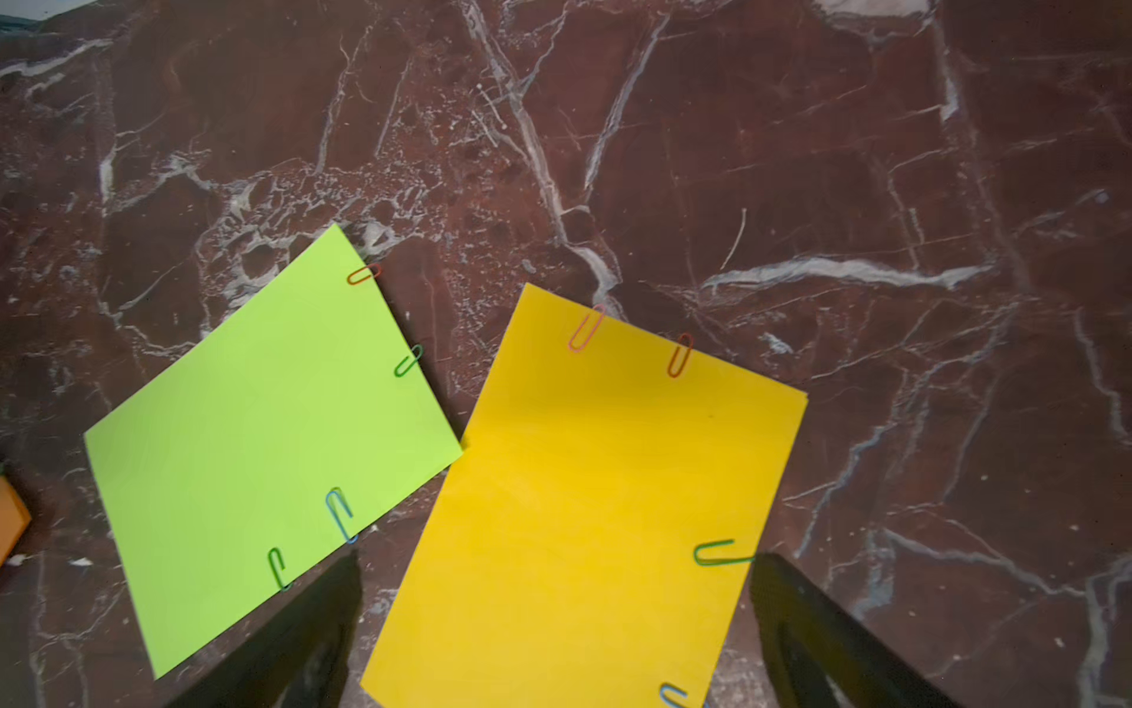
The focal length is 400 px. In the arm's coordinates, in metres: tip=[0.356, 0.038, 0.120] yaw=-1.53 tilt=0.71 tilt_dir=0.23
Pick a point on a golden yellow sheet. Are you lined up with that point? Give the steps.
Golden yellow sheet: pixel (581, 490)
Spot straight below the gripper: (590, 510)
Error right in the image ≈ -0.004 m
Error up in the image ≈ 0.008 m
Image right, in the arm's axes = (cos(yaw), sin(yaw)) = (cos(-1.53), sin(-1.53)) = (0.041, -0.999)
Image up, in the arm's axes = (-sin(yaw), cos(yaw)) = (0.999, 0.041)
Move = error right · image right + error up · image up = -0.004 · (0.041, -0.999) + 0.008 · (0.999, 0.041) = (0.008, 0.004) m
New position = tip + move = (0.356, 0.038) + (0.008, 0.004) = (0.364, 0.042) m
Length of the move = √(0.008² + 0.004²) = 0.009 m
Lined up (within 0.02 m)? 0.009 < 0.02, so yes
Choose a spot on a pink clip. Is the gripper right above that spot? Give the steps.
Pink clip: pixel (586, 328)
Spot straight below the gripper: (590, 510)
Error right in the image ≈ 0.000 m
Error up in the image ≈ 0.086 m
Image right, in the arm's axes = (cos(yaw), sin(yaw)) = (cos(-1.53), sin(-1.53)) = (0.041, -0.999)
Image up, in the arm's axes = (-sin(yaw), cos(yaw)) = (0.999, 0.041)
Move = error right · image right + error up · image up = 0.000 · (0.041, -0.999) + 0.086 · (0.999, 0.041) = (0.086, 0.004) m
New position = tip + move = (0.356, 0.038) + (0.086, 0.004) = (0.442, 0.042) m
Length of the move = √(0.086² + 0.004²) = 0.086 m
Lined up (within 0.02 m)? 0.086 ≥ 0.02, so no
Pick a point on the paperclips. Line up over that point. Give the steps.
Paperclips: pixel (363, 274)
Spot straight below the gripper: (590, 510)
Error right in the image ≈ -0.137 m
Error up in the image ≈ 0.122 m
Image right, in the arm's axes = (cos(yaw), sin(yaw)) = (cos(-1.53), sin(-1.53)) = (0.041, -0.999)
Image up, in the arm's axes = (-sin(yaw), cos(yaw)) = (0.999, 0.041)
Move = error right · image right + error up · image up = -0.137 · (0.041, -0.999) + 0.122 · (0.999, 0.041) = (0.116, 0.142) m
New position = tip + move = (0.356, 0.038) + (0.116, 0.142) = (0.472, 0.180) m
Length of the move = √(0.116² + 0.142²) = 0.183 m
Lined up already (within 0.02 m)? 0.183 ≥ 0.02, so no
